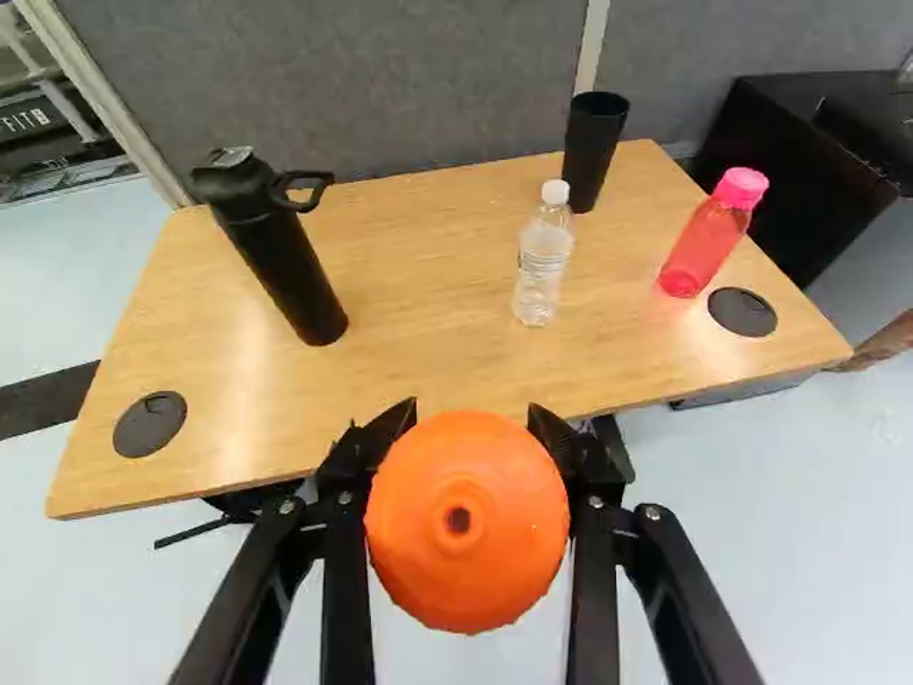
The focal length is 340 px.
**If you're looking at the black bottle at (243,189) in the image and want to look at the black cup next, which way do you shift your gaze, left or right?**
Right.

**Is the sign of range_to(the black bottle at (243,189)) minus range_to(the black cup) positive or negative?**
Negative.

**Which word wrongly describes where the black bottle at (243,189) is relative to the pink bottle at (721,220), left or right?**
Right.

